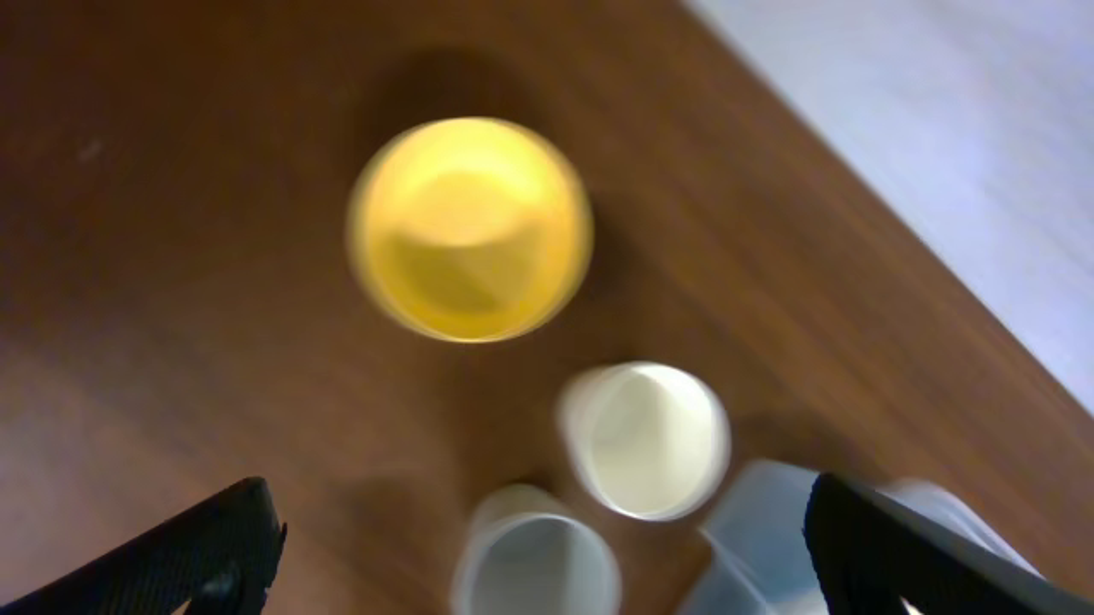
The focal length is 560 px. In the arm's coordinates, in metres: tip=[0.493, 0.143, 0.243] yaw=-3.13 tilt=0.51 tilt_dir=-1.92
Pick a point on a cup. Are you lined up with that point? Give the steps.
Cup: at (643, 424)
Spot straight below the gripper: (466, 371)
Gap right in the image ≈ 0.113 m
Gap up in the image ≈ -0.035 m
Image right, in the arm's axes = (cos(yaw), sin(yaw)) = (cos(-3.13), sin(-3.13)) = (-1.000, -0.012)
Image up, in the arm's axes = (-sin(yaw), cos(yaw)) = (0.012, -1.000)
Move = gap right · image right + gap up · image up = 0.113 · (-1.000, -0.012) + (-0.035) · (0.012, -1.000) = (-0.113, 0.034) m
New position = tip + move = (0.493, 0.143) + (-0.113, 0.034) = (0.380, 0.177) m
Distance to move = √((-0.113)² + 0.034²) = 0.118 m
Lined up (within 0.02 m)? 0.118 ≥ 0.02, so no
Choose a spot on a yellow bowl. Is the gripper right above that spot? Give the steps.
Yellow bowl: at (469, 207)
Spot straight below the gripper: (466, 371)
Gap right in the image ≈ -0.001 m
Gap up in the image ≈ 0.100 m
Image right, in the arm's axes = (cos(yaw), sin(yaw)) = (cos(-3.13), sin(-3.13)) = (-1.000, -0.012)
Image up, in the arm's axes = (-sin(yaw), cos(yaw)) = (0.012, -1.000)
Move = gap right · image right + gap up · image up = -0.001 · (-1.000, -0.012) + 0.100 · (0.012, -1.000) = (0.002, -0.100) m
New position = tip + move = (0.493, 0.143) + (0.002, -0.100) = (0.495, 0.043) m
Distance to move = √(0.002² + (-0.100)²) = 0.100 m
Lined up (within 0.02 m)? 0.100 ≥ 0.02, so no
